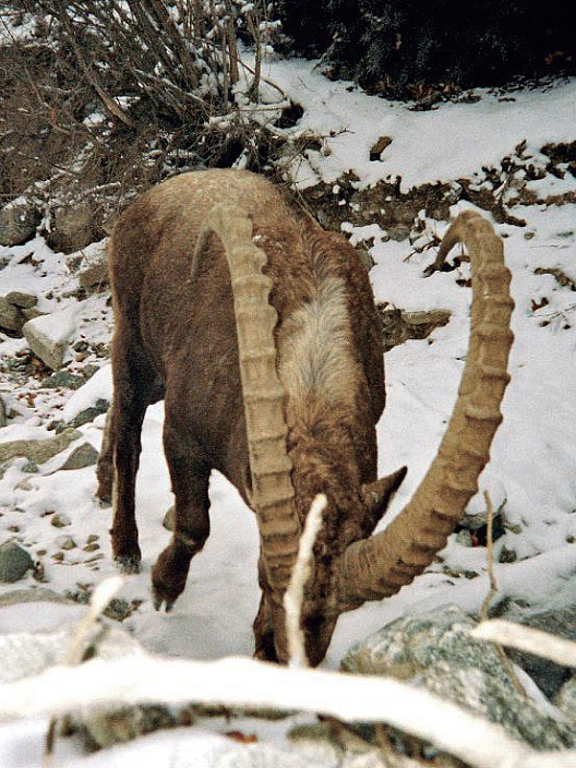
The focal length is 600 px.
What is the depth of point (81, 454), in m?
5.027
